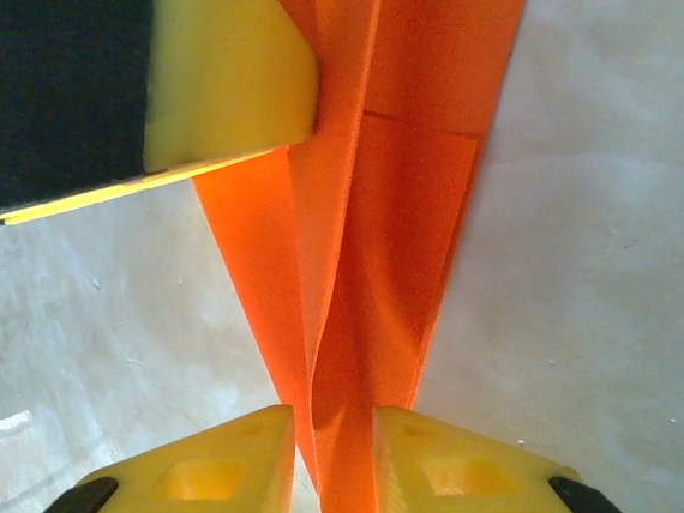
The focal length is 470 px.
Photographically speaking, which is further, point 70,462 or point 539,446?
point 70,462

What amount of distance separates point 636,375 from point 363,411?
0.052 m

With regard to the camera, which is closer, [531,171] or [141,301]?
[531,171]

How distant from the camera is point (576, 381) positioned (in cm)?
8.1

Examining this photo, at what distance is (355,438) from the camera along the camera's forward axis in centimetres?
10.4

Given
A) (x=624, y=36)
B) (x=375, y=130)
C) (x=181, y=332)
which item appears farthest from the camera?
(x=181, y=332)

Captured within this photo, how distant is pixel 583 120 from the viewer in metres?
0.075

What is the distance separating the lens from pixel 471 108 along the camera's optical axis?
0.277 feet

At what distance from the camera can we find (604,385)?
78 millimetres

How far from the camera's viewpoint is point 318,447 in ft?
0.352

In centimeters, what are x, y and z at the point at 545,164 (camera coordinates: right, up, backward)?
(3.4, 1.5, -7.9)

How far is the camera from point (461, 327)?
91 mm

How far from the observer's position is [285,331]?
0.114 meters

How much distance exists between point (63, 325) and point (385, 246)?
153 millimetres

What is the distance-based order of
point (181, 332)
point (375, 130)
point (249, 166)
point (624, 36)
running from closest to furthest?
1. point (624, 36)
2. point (375, 130)
3. point (249, 166)
4. point (181, 332)

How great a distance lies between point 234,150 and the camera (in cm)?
6.8

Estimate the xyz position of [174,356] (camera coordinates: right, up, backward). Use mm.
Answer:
(-52, -31, -144)

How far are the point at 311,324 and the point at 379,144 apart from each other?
4.2 centimetres

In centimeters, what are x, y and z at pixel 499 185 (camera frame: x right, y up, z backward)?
(2.8, 1.3, -8.4)

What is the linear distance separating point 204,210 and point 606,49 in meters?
0.096

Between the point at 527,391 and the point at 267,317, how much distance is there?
6.1 centimetres

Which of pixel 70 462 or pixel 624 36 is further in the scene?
pixel 70 462

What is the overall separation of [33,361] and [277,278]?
158 mm
